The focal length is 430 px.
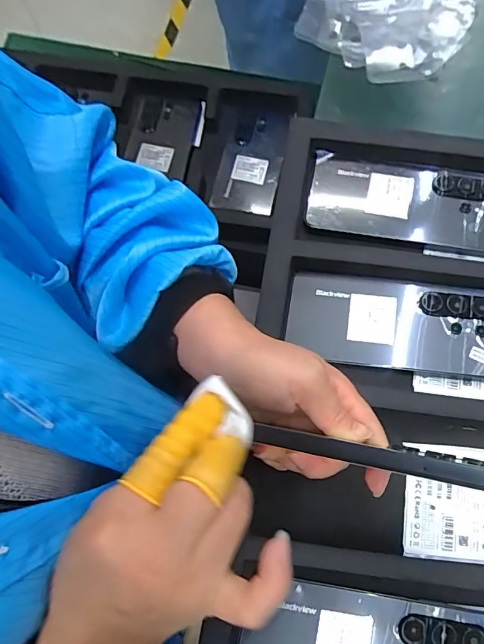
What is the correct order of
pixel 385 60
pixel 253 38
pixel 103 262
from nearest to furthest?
pixel 103 262 → pixel 385 60 → pixel 253 38

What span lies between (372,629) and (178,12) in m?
2.06

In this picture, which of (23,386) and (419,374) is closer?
(23,386)

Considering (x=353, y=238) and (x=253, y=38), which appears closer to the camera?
(x=353, y=238)

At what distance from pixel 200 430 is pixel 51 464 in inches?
3.00

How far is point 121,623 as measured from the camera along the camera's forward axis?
0.569ft

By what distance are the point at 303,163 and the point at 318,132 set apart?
0.03 metres

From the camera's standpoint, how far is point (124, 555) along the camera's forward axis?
0.16 m

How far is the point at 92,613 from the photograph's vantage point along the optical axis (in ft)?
0.58

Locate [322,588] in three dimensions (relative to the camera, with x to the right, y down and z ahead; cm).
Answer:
(5.2, 17.8, 24.6)

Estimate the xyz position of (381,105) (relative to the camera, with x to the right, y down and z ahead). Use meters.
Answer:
(0.146, -0.200, 0.473)

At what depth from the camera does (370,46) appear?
19.91 inches

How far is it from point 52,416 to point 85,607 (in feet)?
0.28

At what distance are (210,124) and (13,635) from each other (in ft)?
2.01

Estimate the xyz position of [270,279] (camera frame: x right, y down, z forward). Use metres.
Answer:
(0.027, -0.026, 0.362)

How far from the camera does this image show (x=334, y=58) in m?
0.50

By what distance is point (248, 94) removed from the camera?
0.67m

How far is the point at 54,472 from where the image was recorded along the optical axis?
220 mm

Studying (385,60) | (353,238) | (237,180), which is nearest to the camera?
(353,238)

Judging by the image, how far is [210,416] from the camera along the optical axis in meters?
0.21

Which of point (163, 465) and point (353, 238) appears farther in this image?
point (353, 238)

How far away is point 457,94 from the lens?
45.8 centimetres

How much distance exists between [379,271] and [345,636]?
0.901 ft
